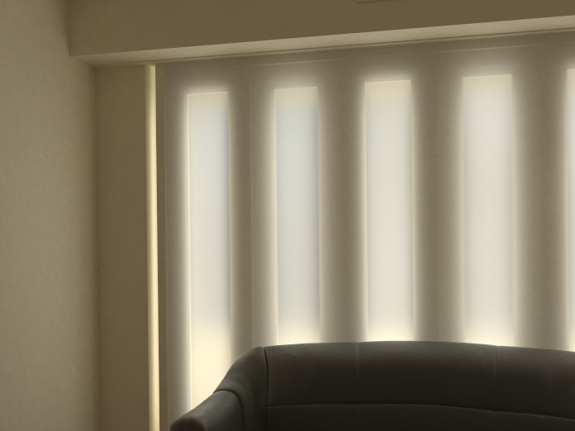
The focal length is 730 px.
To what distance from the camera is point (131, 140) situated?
4655 millimetres

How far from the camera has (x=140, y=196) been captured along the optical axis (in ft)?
15.2

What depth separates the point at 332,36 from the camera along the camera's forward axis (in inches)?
161

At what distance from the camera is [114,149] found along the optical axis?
15.4 feet

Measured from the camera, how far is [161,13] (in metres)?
4.30

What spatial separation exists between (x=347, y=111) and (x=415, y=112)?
0.40 m

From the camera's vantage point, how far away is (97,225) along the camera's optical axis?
185 inches

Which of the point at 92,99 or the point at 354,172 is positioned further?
the point at 92,99

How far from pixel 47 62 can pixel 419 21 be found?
2091 millimetres

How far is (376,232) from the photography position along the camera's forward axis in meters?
4.23

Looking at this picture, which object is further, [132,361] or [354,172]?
[132,361]

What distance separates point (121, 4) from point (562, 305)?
3.04m

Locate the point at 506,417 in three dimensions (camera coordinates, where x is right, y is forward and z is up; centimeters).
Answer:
(109, 360, -100)

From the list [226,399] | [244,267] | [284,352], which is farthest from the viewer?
[244,267]

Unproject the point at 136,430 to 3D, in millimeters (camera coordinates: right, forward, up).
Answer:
(-956, 4594, -1365)

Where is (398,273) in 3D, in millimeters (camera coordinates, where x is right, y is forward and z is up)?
(637, 4193, -335)

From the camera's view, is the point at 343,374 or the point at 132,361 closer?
the point at 343,374

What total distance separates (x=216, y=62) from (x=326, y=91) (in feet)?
2.34

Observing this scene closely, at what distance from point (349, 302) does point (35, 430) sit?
1.89m

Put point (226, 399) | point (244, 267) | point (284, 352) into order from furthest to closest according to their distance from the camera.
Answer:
point (244, 267) > point (284, 352) > point (226, 399)

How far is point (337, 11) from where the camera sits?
13.2ft

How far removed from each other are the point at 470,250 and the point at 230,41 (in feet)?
5.89

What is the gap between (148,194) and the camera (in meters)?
4.65
